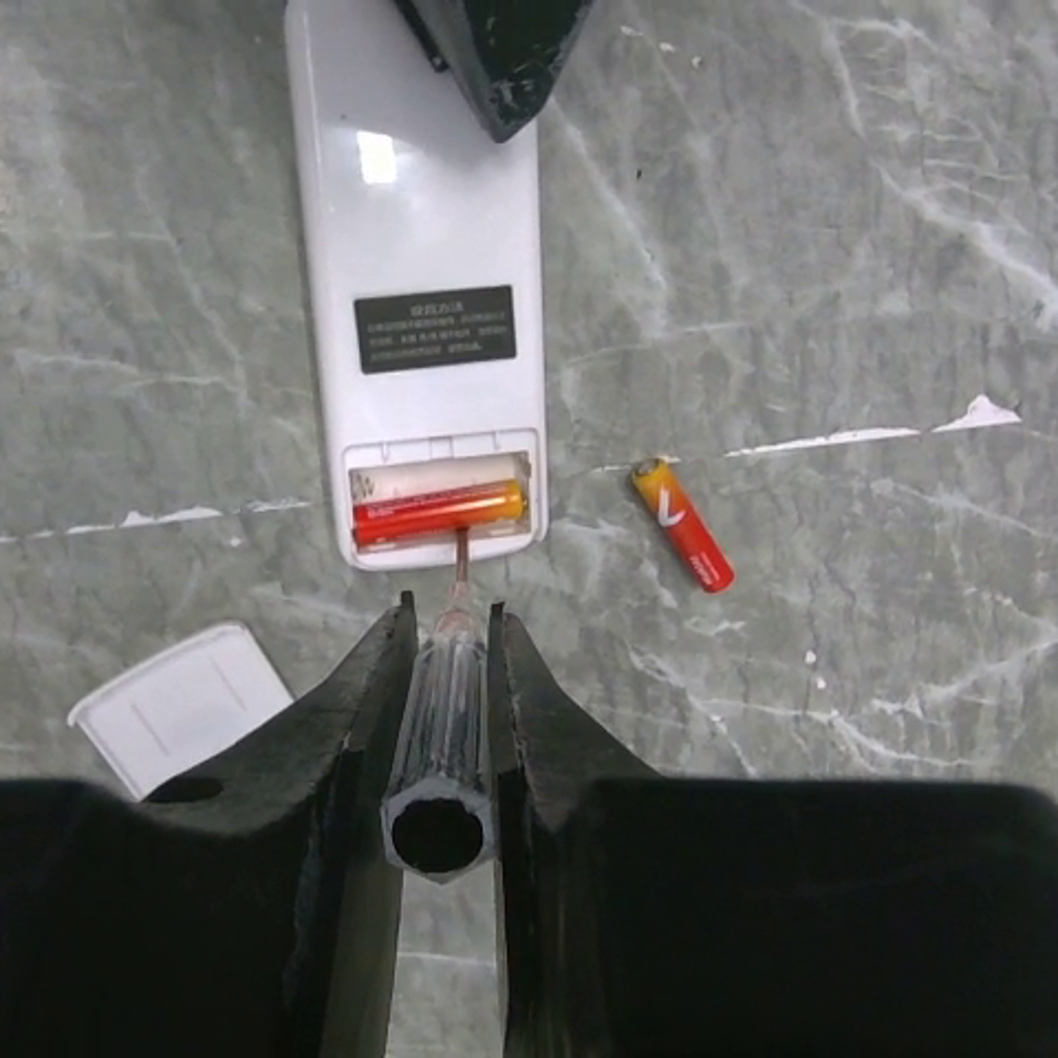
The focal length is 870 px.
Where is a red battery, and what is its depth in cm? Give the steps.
Position in the image: (457, 508)
Edge pixels: (354, 526), (524, 499)
Apparent size = sqrt((524 - 354)^2 + (526 - 499)^2) = 172 px
Physical size ≈ 4.3 cm
Depth = focal length * physical size / apparent size = 870 * 4.3 / 172 = 21.8 cm
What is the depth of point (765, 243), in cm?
23.3
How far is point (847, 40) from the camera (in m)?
0.223
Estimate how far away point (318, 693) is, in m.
0.105
